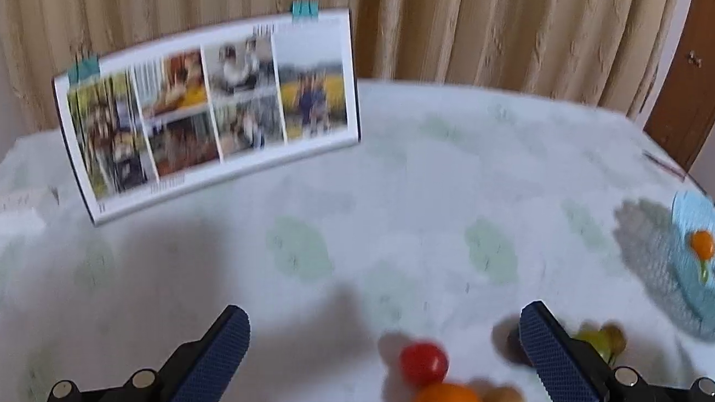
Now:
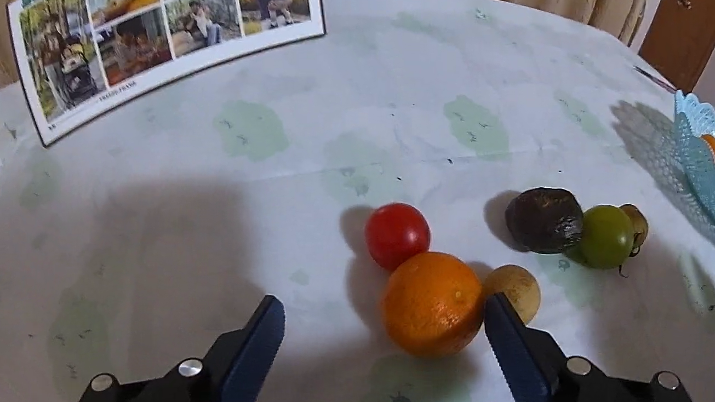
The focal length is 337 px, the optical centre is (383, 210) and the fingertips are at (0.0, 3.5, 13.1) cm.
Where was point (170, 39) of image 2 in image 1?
[218, 141]
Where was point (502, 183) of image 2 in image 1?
[509, 306]
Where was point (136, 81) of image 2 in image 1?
[185, 176]
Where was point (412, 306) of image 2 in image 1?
out of view
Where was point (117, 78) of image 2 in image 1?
[166, 170]
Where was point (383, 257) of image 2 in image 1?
[412, 379]
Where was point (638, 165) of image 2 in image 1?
[630, 273]
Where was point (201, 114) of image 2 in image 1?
[251, 224]
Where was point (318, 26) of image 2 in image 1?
[354, 133]
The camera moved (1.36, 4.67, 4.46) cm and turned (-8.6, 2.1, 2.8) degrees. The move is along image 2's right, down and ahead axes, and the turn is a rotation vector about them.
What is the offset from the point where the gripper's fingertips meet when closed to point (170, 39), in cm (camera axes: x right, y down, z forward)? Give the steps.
In image 1: (218, 141)
Lens distortion: too large to triangulate
Depth by eye: about 21.1 cm
Right of the camera: about -17.7 cm
Down from the camera: about -14.1 cm
Offset = (right, down, depth) - fingertips = (-17.7, -14.1, 21.1) - (0.0, 3.5, 13.1) = (-17.7, -17.6, 8.0) cm
Would closing now pinch that exact spot? no
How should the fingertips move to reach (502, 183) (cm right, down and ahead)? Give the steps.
In image 1: (509, 306)
Lens distortion: too large to triangulate
Depth by eye: about 18.9 cm
Right of the camera: about 7.0 cm
Down from the camera: about -1.6 cm
Offset = (right, down, depth) - fingertips = (7.0, -1.6, 18.9) - (0.0, 3.5, 13.1) = (7.0, -5.1, 5.8) cm
Would closing now pinch that exact spot? no
